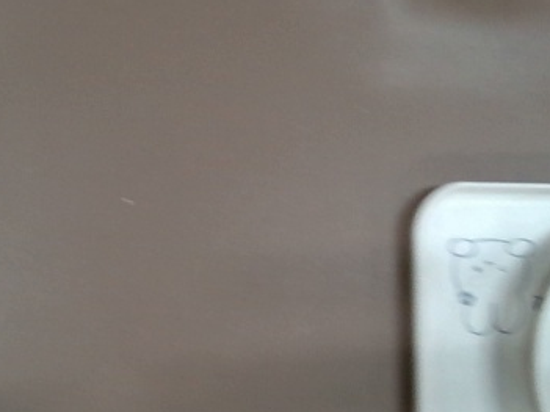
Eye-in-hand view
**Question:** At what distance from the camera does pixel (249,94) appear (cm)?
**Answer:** 39.2 cm

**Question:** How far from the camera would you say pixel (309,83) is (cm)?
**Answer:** 40.2 cm

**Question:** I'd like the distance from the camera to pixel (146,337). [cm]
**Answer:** 35.9 cm

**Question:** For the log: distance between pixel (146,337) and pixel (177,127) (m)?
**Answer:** 0.131 m

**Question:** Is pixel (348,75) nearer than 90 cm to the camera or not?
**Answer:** Yes

